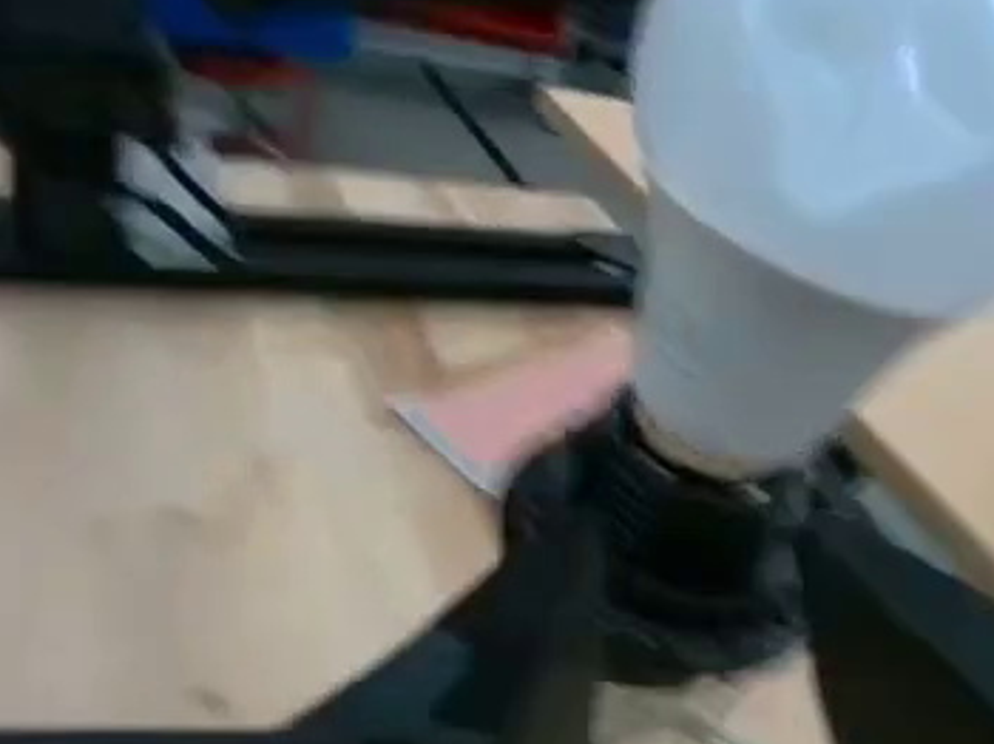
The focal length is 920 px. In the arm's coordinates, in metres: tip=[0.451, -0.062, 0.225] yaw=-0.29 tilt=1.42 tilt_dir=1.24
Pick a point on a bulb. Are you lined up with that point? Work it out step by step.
Bulb: at (896, 120)
Spot straight below the gripper: (705, 533)
Error right in the image: about 0.004 m
Error up in the image: about 0.005 m
Image right, in the arm's axes = (cos(yaw), sin(yaw)) = (cos(-0.29), sin(-0.29)) = (0.958, -0.286)
Image up, in the arm's axes = (-sin(yaw), cos(yaw)) = (0.286, 0.958)
Move = error right * image right + error up * image up = 0.004 * (0.958, -0.286) + 0.005 * (0.286, 0.958) = (0.005, 0.004) m
Target = tip + move = (0.451, -0.062) + (0.005, 0.004) = (0.456, -0.058) m
Length of the move = sqrt(0.005^2 + 0.004^2) = 0.006 m
Lined up (within 0.02 m)? 0.006 < 0.02, so yes
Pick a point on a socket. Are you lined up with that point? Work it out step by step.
Socket: at (683, 532)
Spot straight below the gripper: (705, 533)
Error right in the image: about 0.001 m
Error up in the image: about 0.016 m
Image right, in the arm's axes = (cos(yaw), sin(yaw)) = (cos(-0.29), sin(-0.29)) = (0.958, -0.286)
Image up, in the arm's axes = (-sin(yaw), cos(yaw)) = (0.286, 0.958)
Move = error right * image right + error up * image up = 0.001 * (0.958, -0.286) + 0.016 * (0.286, 0.958) = (0.006, 0.015) m
Target = tip + move = (0.451, -0.062) + (0.006, 0.015) = (0.457, -0.047) m
Length of the move = sqrt(0.006^2 + 0.015^2) = 0.016 m
Lined up (within 0.02 m)? 0.016 < 0.02, so yes
